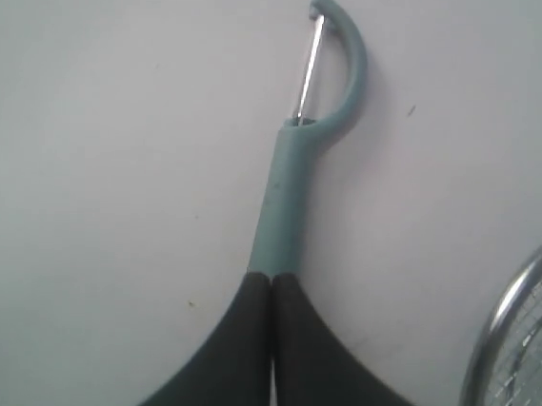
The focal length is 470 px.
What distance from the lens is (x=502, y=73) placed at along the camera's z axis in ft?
0.744

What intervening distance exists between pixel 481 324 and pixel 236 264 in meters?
0.116

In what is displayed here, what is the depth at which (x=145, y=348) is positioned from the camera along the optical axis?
210 millimetres

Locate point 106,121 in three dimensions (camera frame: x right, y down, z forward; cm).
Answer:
(-7.5, -3.7, 21.3)

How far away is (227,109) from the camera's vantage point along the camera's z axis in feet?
0.713

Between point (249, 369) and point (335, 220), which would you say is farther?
point (335, 220)

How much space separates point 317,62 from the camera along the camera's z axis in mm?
222

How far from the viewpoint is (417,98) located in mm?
224

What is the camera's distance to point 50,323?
0.681 feet

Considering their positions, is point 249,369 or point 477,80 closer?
point 249,369

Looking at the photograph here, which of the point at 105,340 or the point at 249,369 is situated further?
the point at 105,340

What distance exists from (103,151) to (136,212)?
32 mm

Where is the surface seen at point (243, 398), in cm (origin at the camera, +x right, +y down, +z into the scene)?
(-0.4, 2.8, 6.9)

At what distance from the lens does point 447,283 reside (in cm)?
22.1

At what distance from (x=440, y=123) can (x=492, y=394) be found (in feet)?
0.403

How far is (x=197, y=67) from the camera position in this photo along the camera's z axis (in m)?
0.218

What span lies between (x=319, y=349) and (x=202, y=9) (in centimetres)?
18.4

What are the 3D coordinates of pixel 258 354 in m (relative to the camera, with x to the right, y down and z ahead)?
(-0.002, 0.027, 0.085)

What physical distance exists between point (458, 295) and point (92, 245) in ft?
0.551

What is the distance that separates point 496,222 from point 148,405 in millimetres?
199

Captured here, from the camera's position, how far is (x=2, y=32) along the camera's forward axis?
0.212 meters
